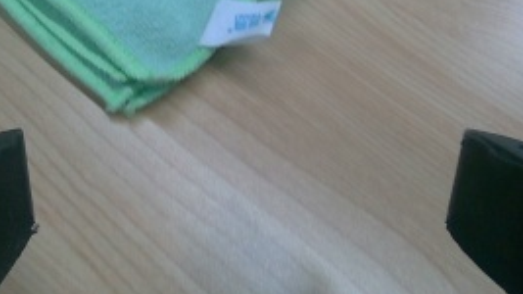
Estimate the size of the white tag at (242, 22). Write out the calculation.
True span ~ 2.7 cm
Edge pixels: (208, 22), (273, 22)
Span in pixels = 273 - 208 = 65 px
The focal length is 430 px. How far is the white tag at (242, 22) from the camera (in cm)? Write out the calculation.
Depth = focal length * true span / span in pixels = 430 * 2.7 / 65 = 17.9 cm
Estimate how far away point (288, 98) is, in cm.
18.0
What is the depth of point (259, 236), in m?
0.15
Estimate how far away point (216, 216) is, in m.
0.15
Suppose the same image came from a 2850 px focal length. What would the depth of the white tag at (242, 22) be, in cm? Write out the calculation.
Depth = focal length * true span / span in pixels = 2850 * 2.7 / 65 = 118.4 cm
